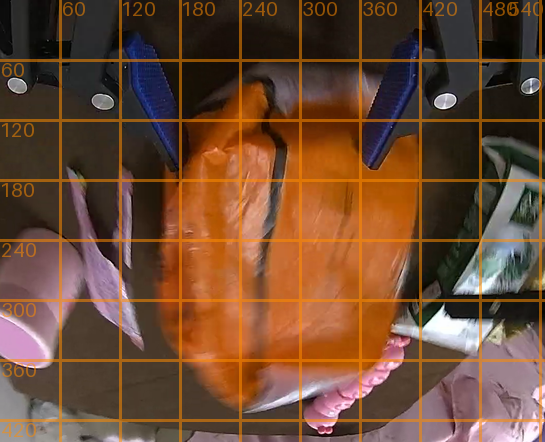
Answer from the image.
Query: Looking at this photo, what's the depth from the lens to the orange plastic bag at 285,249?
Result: 4.6 inches
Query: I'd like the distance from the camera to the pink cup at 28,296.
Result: 4.7 inches
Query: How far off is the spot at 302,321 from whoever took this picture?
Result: 5.2 inches
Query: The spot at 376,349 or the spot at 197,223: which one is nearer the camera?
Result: The spot at 197,223
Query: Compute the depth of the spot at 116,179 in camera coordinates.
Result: 5.7 inches
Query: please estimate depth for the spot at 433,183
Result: 6.6 inches
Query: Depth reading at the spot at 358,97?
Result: 4.7 inches
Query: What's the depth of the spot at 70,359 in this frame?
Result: 8.7 inches
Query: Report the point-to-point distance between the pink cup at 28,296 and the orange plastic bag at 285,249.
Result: 5.0 inches
